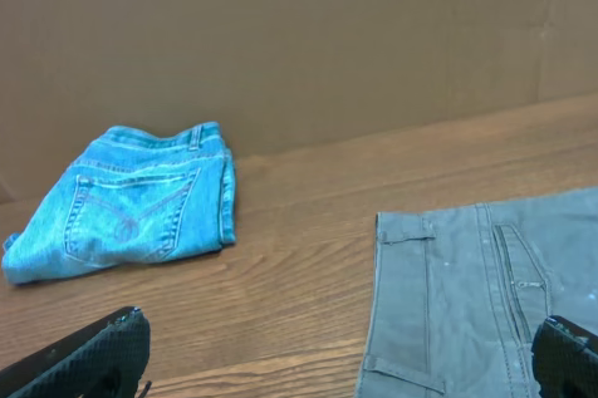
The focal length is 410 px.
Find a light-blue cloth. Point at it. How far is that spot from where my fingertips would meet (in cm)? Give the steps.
Where the fingertips would meet: at (341, 331), depth ~ 9.5 cm
Light-blue cloth: at (137, 205), depth ~ 45.2 cm
Ahead = object depth - fingertip depth = 45.2 - 9.5 = 35.7 cm
Right of the fingertips ~ -23.0 cm
Down from the fingertips ~ -1.3 cm
Straight-line distance = sqrt(ahead**2 + right**2 + down**2) = sqrt(35.7**2 + (-23.0)**2 + (-1.3)**2) = 42.5 cm
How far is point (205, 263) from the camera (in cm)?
40.8
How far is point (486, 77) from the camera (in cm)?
60.8
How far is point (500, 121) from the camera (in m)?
0.602
